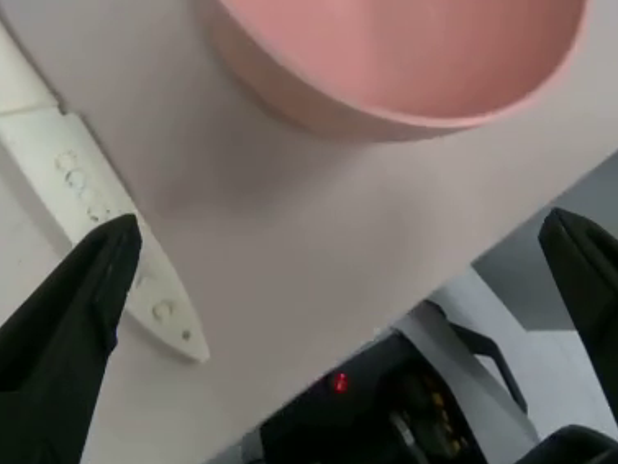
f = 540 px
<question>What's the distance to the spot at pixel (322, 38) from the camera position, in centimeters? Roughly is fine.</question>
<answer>~24 centimeters</answer>
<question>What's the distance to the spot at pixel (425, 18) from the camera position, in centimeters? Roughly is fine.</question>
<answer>~24 centimeters</answer>
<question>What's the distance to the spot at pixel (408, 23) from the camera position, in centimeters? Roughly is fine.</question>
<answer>~25 centimeters</answer>
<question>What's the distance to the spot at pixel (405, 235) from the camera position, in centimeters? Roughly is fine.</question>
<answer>~24 centimeters</answer>
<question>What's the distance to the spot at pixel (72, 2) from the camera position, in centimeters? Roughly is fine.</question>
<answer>~22 centimeters</answer>
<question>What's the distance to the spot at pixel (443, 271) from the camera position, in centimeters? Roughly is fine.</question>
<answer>~24 centimeters</answer>
